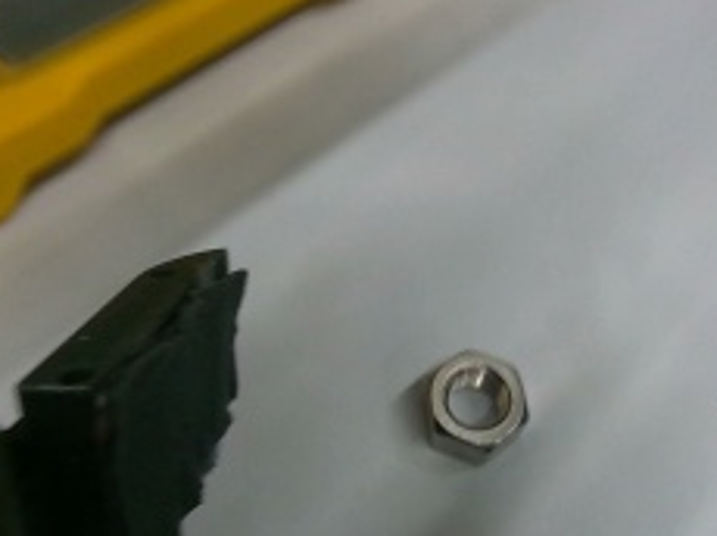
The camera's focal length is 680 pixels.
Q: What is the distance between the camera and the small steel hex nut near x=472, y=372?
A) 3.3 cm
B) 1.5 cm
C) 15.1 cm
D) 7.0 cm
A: C
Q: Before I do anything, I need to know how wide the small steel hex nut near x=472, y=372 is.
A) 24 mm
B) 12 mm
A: A
